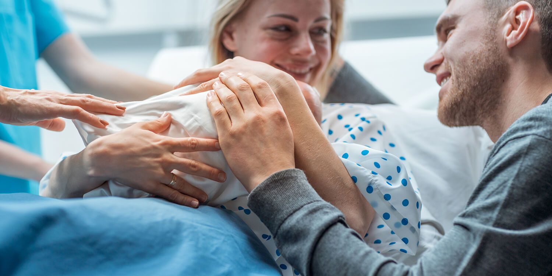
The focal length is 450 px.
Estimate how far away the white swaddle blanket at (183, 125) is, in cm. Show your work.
Endpoints: (86, 193), (248, 193)
Physical size: about 31.8 cm
Apparent size = 248 - 86 = 162 px
Distance = focal length * physical size / apparent size = 450 * 31.8 / 162 = 88.3 cm
